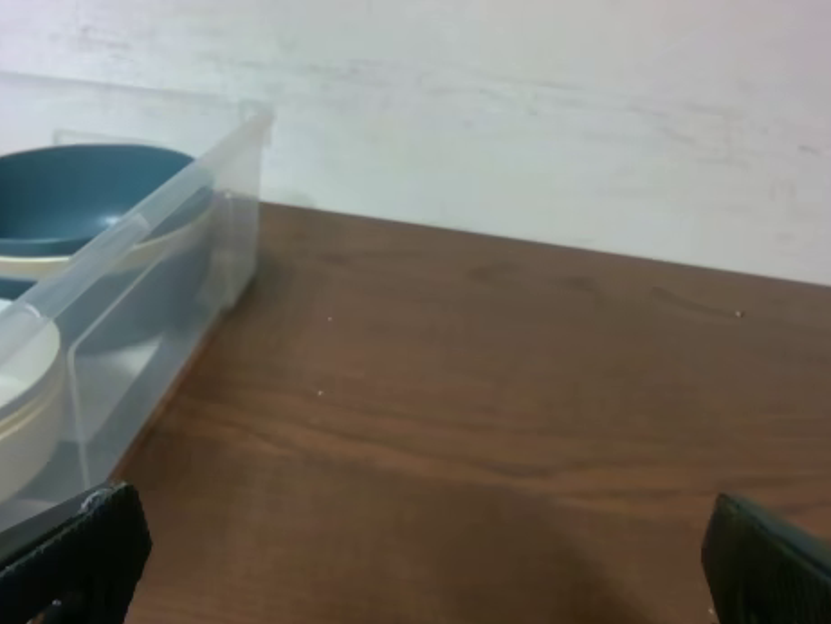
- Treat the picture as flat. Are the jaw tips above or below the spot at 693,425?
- below
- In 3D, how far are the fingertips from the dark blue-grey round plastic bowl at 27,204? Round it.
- about 43 cm
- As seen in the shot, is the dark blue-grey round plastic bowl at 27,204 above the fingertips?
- yes
